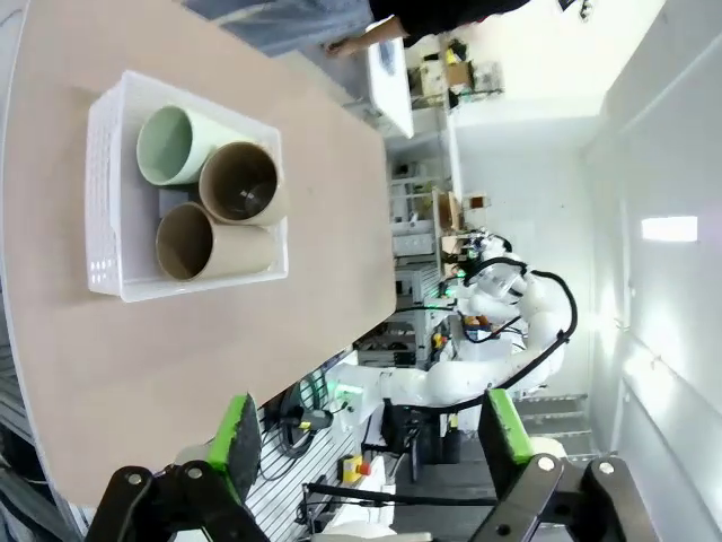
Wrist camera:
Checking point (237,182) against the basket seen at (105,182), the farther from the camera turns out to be point (237,182).
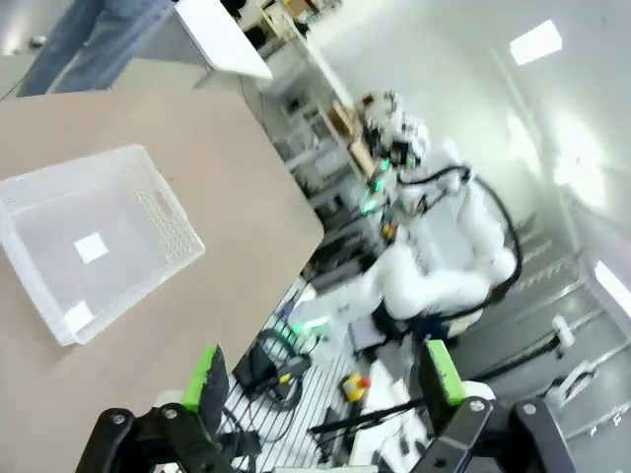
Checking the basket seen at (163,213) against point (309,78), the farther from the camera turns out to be point (309,78).
